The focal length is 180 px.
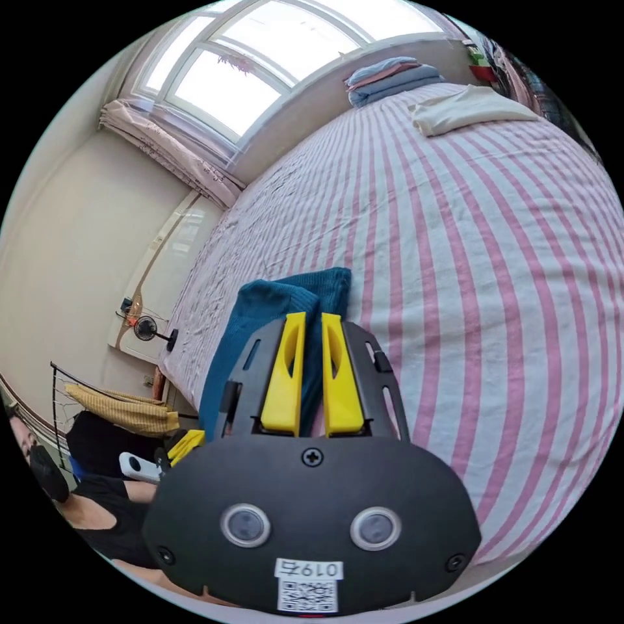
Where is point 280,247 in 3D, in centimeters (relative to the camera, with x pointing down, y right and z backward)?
(-18.1, -8.9, -44.3)

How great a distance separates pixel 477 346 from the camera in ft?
0.359

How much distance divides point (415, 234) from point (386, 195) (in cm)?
11.9

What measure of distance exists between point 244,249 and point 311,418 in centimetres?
72.2

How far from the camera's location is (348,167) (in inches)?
15.41

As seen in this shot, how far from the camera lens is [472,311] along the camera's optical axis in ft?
0.394

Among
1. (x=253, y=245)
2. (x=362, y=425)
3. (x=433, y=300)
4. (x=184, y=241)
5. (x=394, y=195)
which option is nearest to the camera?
(x=362, y=425)

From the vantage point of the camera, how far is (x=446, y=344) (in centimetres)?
13.0

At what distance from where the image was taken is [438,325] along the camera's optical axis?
0.461 feet

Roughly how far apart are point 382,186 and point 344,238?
5.12 inches

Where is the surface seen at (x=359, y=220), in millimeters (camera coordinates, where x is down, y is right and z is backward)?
(-162, 74, -273)

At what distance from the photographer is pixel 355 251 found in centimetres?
25.1

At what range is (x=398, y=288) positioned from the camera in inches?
7.20

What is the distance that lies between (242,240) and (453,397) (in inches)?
37.17

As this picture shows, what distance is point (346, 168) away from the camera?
15.54 inches

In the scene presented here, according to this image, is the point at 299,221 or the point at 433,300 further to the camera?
the point at 299,221

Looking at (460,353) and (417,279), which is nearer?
(460,353)

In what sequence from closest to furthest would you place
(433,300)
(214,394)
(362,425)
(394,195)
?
(362,425)
(433,300)
(394,195)
(214,394)

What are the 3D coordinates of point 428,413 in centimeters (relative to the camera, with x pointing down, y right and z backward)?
(7.7, 9.2, -11.9)

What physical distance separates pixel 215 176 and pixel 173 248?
3.125ft

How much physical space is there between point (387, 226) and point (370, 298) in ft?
0.370

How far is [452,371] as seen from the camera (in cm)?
11.9

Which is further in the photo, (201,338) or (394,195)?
(201,338)
